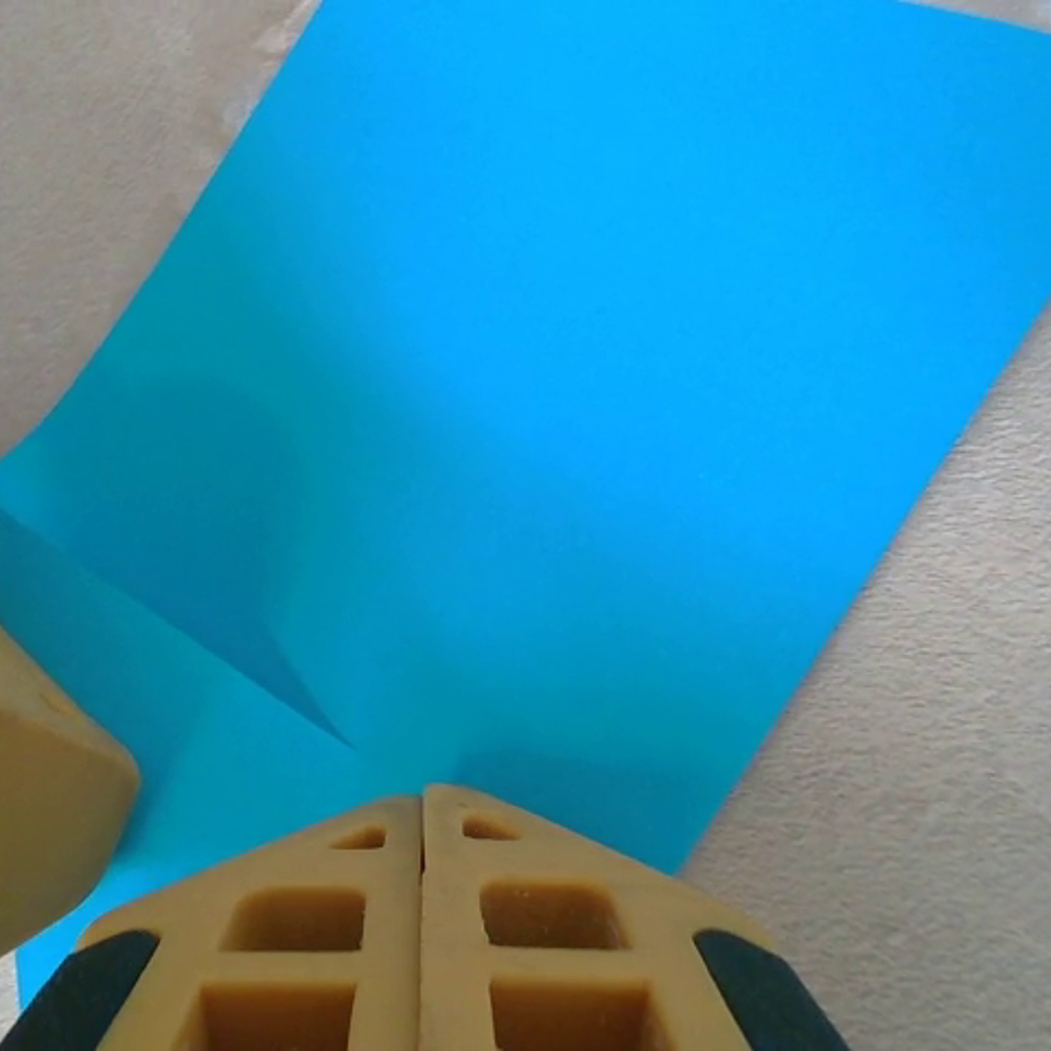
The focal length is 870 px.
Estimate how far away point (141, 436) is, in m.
0.12
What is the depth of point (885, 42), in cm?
9.7
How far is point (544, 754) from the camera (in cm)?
9.4
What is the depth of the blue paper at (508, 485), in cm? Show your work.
Physical span ≈ 9.8 cm
Edge pixels: (162, 261), (802, 675)
Apparent span = √((802 − 162)² + (675 − 261)²) = 762 px
Depth = focal length × physical span / apparent span = 870 × 9.8 / 762 = 11.2 cm
